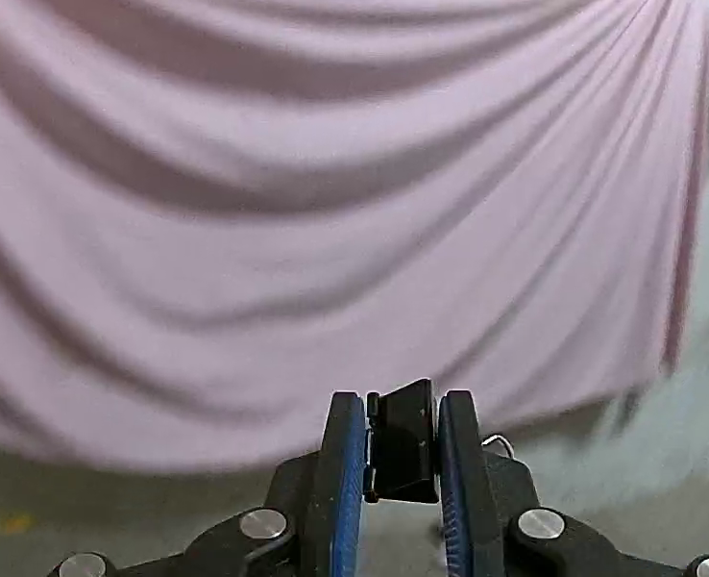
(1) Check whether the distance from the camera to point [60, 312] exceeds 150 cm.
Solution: Nope.
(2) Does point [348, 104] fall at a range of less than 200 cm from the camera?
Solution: Yep.
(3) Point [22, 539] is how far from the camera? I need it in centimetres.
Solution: 97.9 cm.
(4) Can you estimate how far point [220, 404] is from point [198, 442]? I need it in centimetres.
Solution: 8.2 cm.
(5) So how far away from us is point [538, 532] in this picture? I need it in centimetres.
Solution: 7.7 cm.
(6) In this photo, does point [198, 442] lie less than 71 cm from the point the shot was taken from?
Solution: Nope.
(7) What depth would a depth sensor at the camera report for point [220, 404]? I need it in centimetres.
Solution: 100.0 cm.
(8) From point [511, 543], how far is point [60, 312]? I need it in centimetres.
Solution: 95.6 cm.
